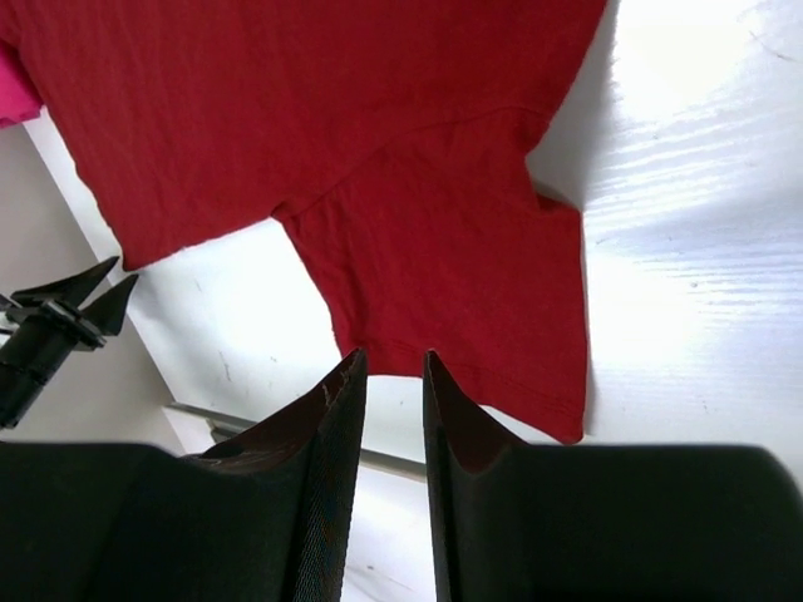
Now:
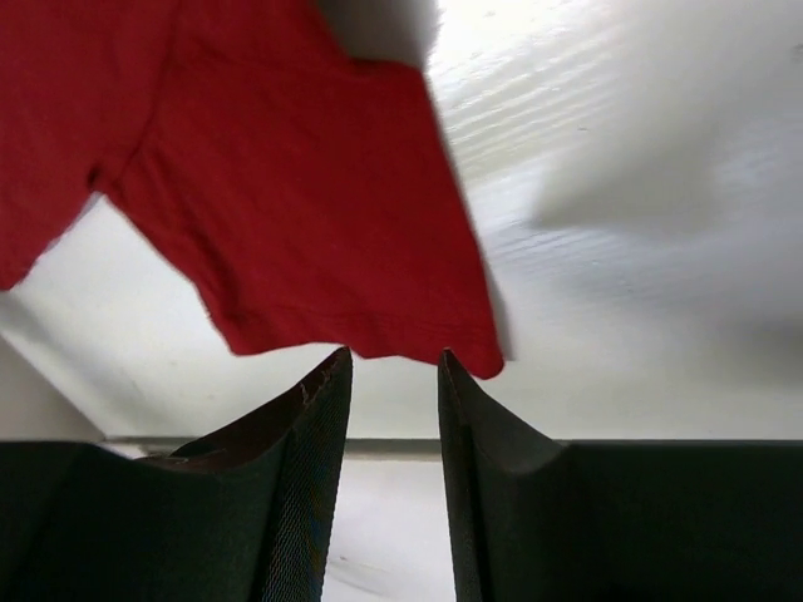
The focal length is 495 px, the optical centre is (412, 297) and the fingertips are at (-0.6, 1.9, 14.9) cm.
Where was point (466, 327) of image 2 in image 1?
[560, 401]
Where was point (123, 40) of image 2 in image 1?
[347, 127]
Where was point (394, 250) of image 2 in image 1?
[517, 327]
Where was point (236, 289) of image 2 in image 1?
[366, 319]
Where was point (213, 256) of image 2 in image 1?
[357, 290]
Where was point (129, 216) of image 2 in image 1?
[295, 243]
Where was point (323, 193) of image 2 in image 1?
[470, 271]
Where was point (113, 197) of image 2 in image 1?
[287, 226]
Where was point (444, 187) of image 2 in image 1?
[574, 295]
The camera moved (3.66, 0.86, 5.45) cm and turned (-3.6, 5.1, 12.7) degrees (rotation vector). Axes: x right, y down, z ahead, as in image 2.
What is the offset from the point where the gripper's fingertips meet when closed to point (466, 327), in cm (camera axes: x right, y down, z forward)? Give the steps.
In image 1: (560, 401)
Lens distortion: small
Corrected for the turn = (560, 401) rotated by (3.6, -5.1, -12.7) degrees = (527, 338)
Parallax in x = 527 - 466 = 61 px
Pixels from centre = 527 - 412 = 115 px
Depth = (focal length · move right - pixels from centre · move ahead) / parallax = (495 · 3.66 - 115 · 5.45) / 61 = (1811.7 - 626.75) / 61 = 1184.95 / 61 = 19.4 cm
Right of the camera = (x - centre x) · depth / focal length = (466 - 412) · 19.4 / 495 = 2.1 cm
Down from the camera = (y - centre y) · depth / focal length = (327 - 297) · 19.4 / 495 = 1.2 cm
Offset = (right, down, depth) - fingertips = (2.1, 1.2, 19.4) - (-0.6, 1.9, 14.9) = (2.7, -0.7, 4.5) cm
Would the fingertips close on that exact spot? no
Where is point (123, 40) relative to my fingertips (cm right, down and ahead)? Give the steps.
In image 1: (347, 127)
Lens distortion: small
Corrected for the turn = (347, 127) rotated by (3.6, -5.1, -12.7) degrees = (259, 112)
Parallax in x = 259 - 123 = 136 px
Pixels from centre = 259 - 412 = -153 px
Depth = (focal length · move right - pixels from centre · move ahead) / parallax = (495 · 3.66 - (-153) · 5.45) / 136 = (1811.7 - (-833.85)) / 136 = 2645.55 / 136 = 19.5 cm
Right of the camera ≈ -11.6 cm
Down from the camera ≈ -10.3 cm
Offset = (right, down, depth) - fingertips = (-11.6, -10.3, 19.5) - (-0.6, 1.9, 14.9) = (-11.0, -12.2, 4.6) cm
Would the fingertips close on that exact spot? no
